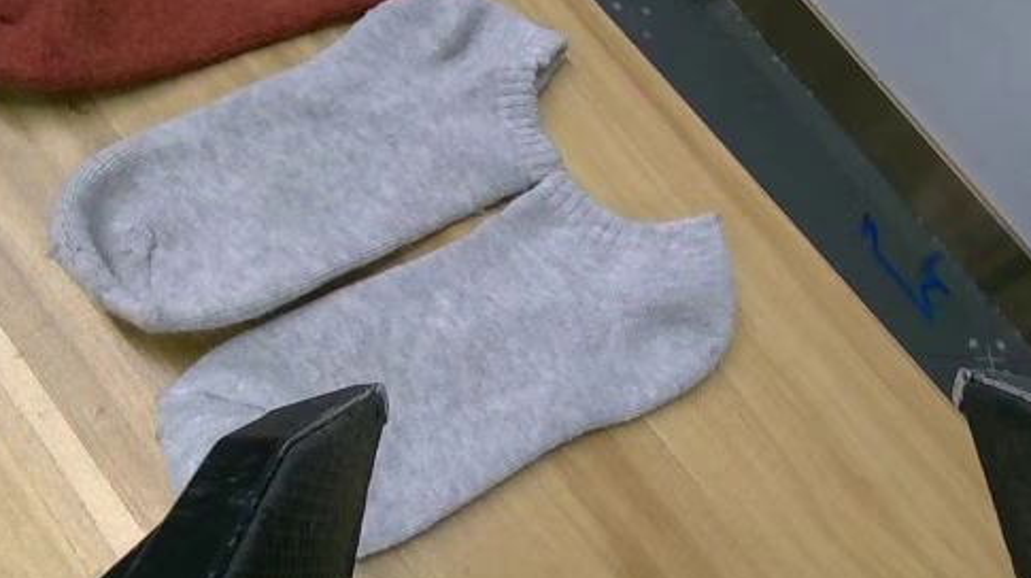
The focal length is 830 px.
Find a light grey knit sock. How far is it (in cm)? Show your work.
Location: (245, 202)
Edges: (76, 278), (562, 44)
Apparent size = √((562 - 76)² + (278 - 44)²) = 539 px
Real size ≈ 19.2 cm
Depth = focal length · real size / apparent size = 830 · 19.2 / 539 = 29.6 cm
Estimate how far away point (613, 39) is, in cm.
35.3
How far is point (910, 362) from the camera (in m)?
0.326
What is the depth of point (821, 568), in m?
0.281
